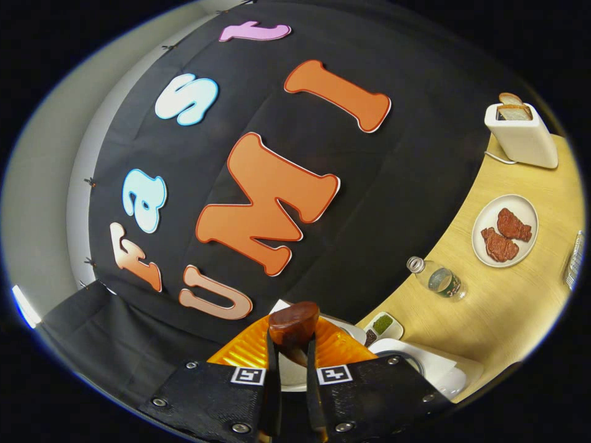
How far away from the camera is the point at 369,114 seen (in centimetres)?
44.3

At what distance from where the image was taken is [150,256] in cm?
59.1

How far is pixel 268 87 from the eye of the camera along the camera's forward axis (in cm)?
42.2

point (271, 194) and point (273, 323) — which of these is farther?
point (271, 194)

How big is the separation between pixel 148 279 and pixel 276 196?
68.9cm

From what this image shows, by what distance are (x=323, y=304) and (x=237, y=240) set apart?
38.5cm

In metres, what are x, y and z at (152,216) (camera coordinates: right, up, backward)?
(-0.486, 0.021, -0.540)

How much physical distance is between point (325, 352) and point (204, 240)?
0.552 meters

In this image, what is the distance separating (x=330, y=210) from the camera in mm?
521

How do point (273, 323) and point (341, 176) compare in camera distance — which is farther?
point (341, 176)

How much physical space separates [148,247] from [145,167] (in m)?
0.332

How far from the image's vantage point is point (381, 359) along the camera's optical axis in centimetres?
6.2

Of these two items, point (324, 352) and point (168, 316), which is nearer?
point (324, 352)

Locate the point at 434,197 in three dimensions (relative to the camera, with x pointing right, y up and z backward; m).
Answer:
(0.439, 0.090, -0.504)

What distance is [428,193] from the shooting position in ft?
1.647

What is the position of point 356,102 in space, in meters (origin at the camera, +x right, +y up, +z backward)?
(0.173, 0.376, -0.433)

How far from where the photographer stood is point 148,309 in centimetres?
69.8

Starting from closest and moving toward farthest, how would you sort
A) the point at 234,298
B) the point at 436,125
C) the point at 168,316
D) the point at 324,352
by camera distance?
the point at 324,352 < the point at 436,125 < the point at 234,298 < the point at 168,316

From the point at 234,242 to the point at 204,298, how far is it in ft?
1.140

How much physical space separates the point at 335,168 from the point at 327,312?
1.829 feet

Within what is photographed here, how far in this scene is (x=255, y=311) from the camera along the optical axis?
2.145 ft

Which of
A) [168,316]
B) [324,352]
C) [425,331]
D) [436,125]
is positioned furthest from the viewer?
[168,316]

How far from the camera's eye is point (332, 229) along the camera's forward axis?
0.539m
